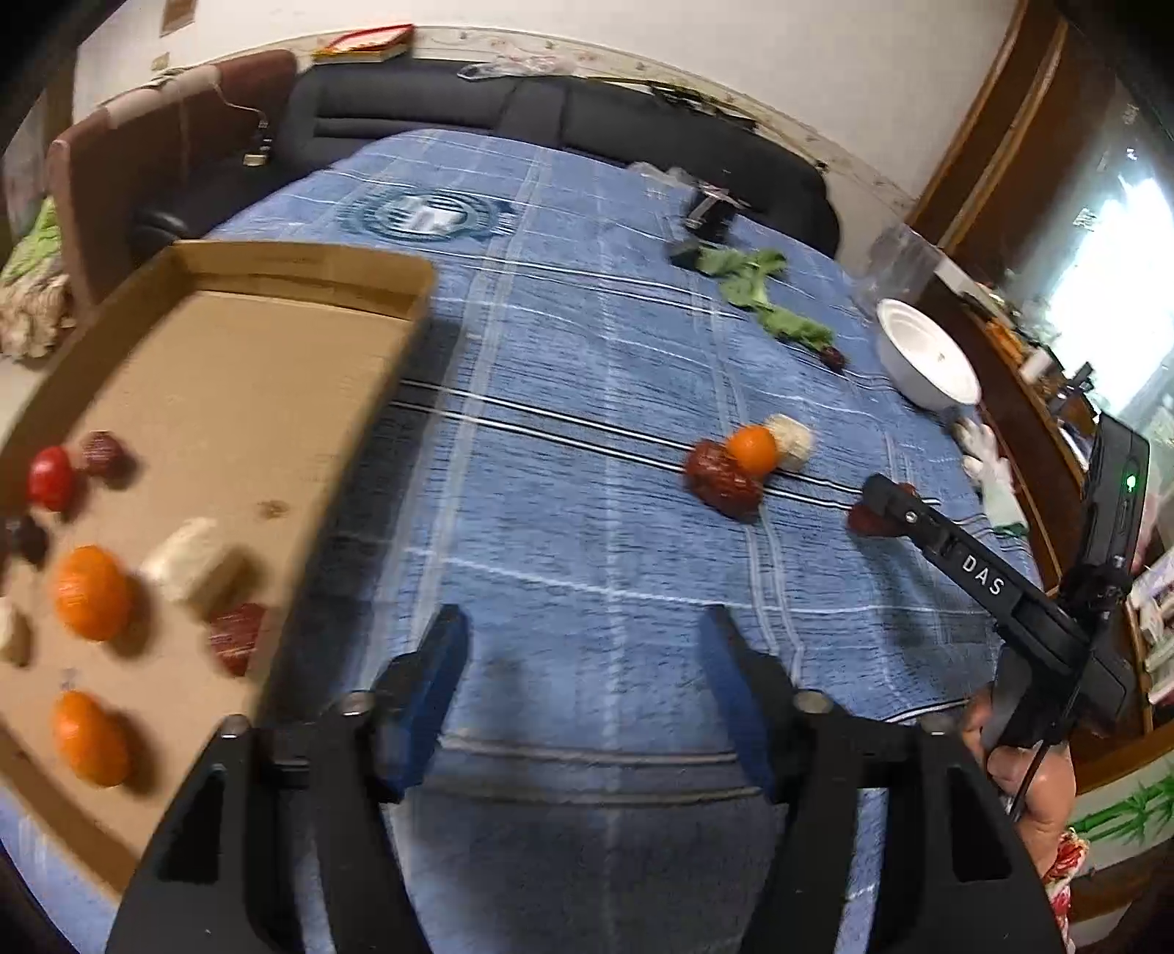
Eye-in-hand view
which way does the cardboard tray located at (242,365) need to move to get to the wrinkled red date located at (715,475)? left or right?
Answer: right
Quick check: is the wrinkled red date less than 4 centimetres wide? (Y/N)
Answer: Y
